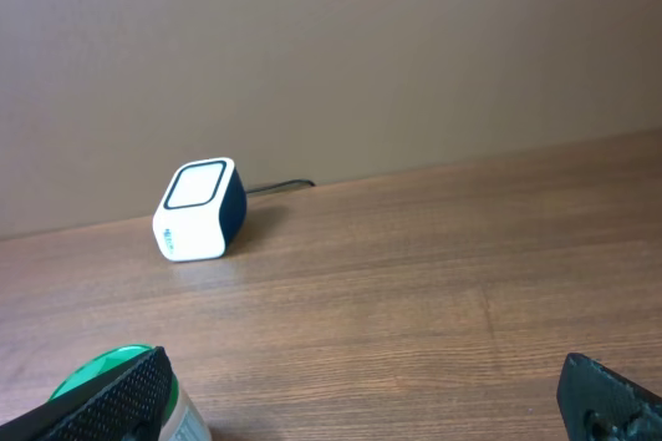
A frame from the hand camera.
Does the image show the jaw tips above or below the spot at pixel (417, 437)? The jaw tips appear above the spot at pixel (417, 437) in the image.
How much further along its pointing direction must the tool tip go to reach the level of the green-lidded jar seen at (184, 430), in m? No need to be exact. Approx. 0.08 m.
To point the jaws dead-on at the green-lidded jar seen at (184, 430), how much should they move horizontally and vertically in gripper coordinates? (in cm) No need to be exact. Aligning the claw with the green-lidded jar seen at (184, 430) in the tool frame takes 10 cm left and 13 cm down.
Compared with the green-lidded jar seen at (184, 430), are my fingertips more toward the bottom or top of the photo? The fingertips are nearer the top of the photo than the green-lidded jar seen at (184, 430).
